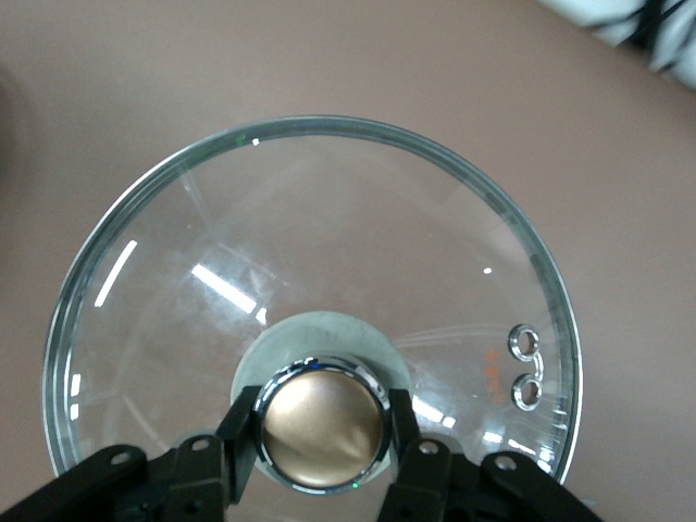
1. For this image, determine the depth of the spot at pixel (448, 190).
24.6 centimeters
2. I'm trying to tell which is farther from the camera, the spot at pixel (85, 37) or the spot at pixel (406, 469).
the spot at pixel (85, 37)
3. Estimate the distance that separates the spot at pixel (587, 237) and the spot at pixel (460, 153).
13.4 centimeters
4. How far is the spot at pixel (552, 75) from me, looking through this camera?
36.6 centimeters
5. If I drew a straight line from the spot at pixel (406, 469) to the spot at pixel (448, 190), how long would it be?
17.7 centimeters
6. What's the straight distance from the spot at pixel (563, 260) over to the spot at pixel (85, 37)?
49.1 centimeters
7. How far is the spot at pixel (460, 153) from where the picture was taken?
37.5 centimeters
